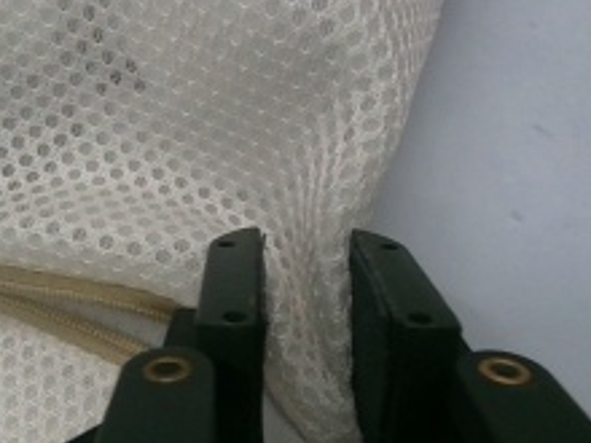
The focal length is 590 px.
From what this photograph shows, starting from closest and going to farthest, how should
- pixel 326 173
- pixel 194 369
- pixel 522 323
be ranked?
1. pixel 194 369
2. pixel 326 173
3. pixel 522 323

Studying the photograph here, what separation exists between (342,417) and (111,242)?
49 millimetres

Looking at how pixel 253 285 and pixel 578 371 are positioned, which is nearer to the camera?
pixel 253 285

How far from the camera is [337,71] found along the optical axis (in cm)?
10.4

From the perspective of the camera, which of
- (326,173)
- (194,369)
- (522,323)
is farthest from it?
(522,323)

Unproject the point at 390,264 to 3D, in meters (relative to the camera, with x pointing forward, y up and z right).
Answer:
(0.087, -0.006, 0.014)

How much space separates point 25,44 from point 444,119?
100 millimetres

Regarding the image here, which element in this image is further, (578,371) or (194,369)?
(578,371)

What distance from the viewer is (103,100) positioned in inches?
4.68

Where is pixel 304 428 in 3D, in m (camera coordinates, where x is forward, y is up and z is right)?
(0.088, -0.032, 0.001)

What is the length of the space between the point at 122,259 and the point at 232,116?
1.34 inches

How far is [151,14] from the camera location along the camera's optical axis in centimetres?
11.3

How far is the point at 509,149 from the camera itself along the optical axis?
14.7 centimetres

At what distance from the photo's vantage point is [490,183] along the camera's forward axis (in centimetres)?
14.2

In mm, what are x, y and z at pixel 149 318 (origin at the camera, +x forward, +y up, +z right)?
(101, -17, -26)

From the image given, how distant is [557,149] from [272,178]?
0.078 meters

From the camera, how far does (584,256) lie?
131 mm

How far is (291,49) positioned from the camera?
10.4cm

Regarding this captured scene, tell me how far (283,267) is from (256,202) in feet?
0.051

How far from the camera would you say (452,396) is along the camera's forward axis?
0.069m

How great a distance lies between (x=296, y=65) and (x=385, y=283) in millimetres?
45

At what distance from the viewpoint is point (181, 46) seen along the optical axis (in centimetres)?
11.2
